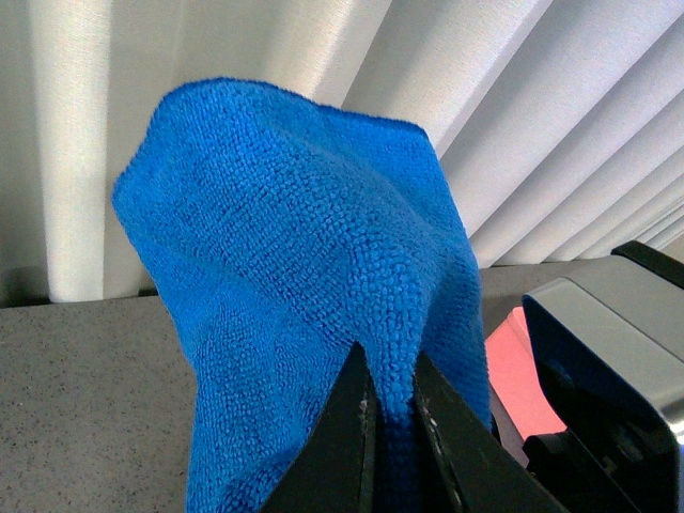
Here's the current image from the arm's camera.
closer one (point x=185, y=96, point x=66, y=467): point x=185, y=96
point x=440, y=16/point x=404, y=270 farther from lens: point x=440, y=16
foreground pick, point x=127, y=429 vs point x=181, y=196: point x=181, y=196
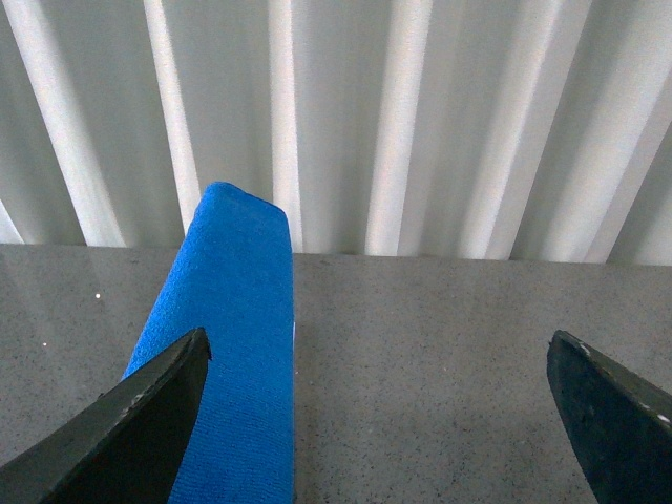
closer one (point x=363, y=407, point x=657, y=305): point x=363, y=407
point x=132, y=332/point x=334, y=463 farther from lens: point x=132, y=332
